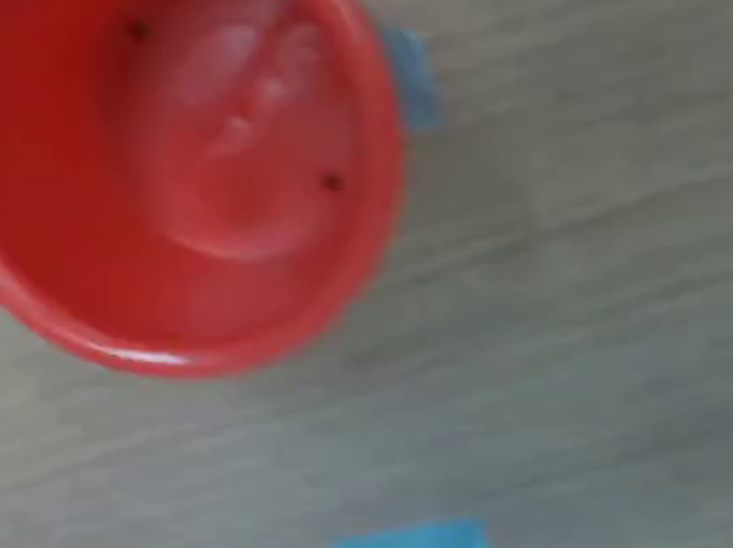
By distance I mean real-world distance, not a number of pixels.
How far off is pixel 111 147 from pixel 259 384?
7.5 centimetres

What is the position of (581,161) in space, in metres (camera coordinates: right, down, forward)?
(0.054, -0.028, 0.277)

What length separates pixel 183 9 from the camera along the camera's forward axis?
0.901 ft

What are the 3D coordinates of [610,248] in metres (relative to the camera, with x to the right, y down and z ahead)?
(0.063, -0.006, 0.281)

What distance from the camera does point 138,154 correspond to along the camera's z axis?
11.20 inches

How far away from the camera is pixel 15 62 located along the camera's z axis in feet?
0.79

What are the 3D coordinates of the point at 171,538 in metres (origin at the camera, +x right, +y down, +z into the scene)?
(-0.056, 0.076, 0.322)

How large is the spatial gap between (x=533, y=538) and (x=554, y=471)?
2.1cm

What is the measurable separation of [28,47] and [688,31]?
15.2cm

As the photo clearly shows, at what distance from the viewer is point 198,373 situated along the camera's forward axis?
0.23m

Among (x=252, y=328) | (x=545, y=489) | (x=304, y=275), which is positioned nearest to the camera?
(x=252, y=328)

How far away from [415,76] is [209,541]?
0.15 metres

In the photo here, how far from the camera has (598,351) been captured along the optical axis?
28.9 cm

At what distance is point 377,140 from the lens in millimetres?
207

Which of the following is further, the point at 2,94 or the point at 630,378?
the point at 630,378

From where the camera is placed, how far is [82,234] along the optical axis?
257 millimetres

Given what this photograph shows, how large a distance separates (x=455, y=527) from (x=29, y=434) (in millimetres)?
123

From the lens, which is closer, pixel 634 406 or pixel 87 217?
pixel 87 217

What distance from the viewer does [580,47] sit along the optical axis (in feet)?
0.88

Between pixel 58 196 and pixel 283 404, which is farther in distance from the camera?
pixel 283 404

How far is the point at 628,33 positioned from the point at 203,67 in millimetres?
105

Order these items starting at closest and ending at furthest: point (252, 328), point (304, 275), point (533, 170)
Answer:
point (252, 328) < point (304, 275) < point (533, 170)

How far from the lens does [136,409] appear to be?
12.30 inches
